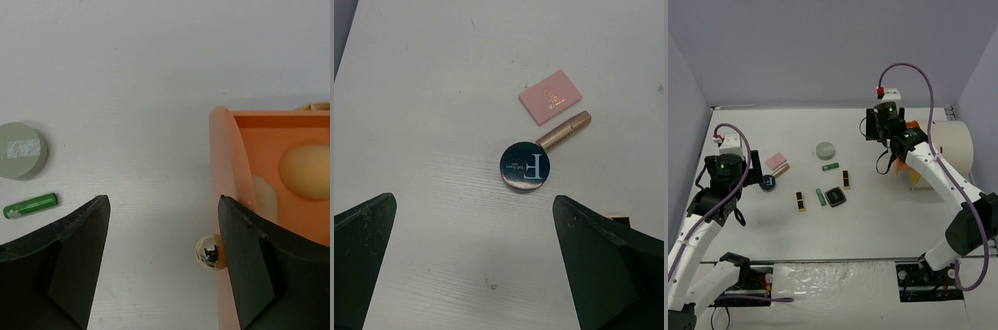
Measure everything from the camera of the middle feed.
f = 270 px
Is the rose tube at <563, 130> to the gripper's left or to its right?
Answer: right
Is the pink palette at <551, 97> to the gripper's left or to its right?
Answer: right
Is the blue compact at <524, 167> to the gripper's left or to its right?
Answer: right
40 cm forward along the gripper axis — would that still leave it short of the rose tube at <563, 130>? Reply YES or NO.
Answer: NO
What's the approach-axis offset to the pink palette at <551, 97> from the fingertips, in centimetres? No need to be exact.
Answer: ~23 cm
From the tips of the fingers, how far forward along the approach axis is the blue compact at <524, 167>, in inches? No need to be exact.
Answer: ~5 in
